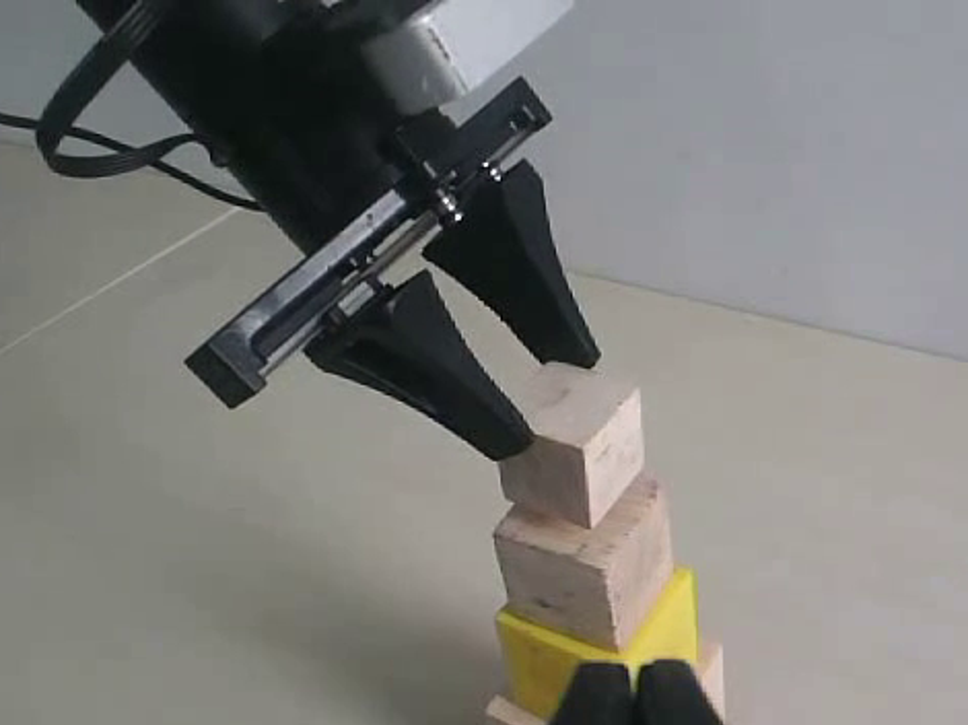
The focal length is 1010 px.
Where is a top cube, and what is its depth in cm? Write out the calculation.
Position in the image: (577, 447)
Endpoints: (559, 518), (595, 370)
Size in pixels = √((595 - 559)² + (518 - 370)²) = 152 px
Physical size ≈ 5.6 cm
Distance = focal length × physical size / size in pixels = 1010 × 5.6 / 152 = 37.2 cm
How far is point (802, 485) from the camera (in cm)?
65.2
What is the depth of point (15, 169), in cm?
110.6
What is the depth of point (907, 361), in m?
0.74
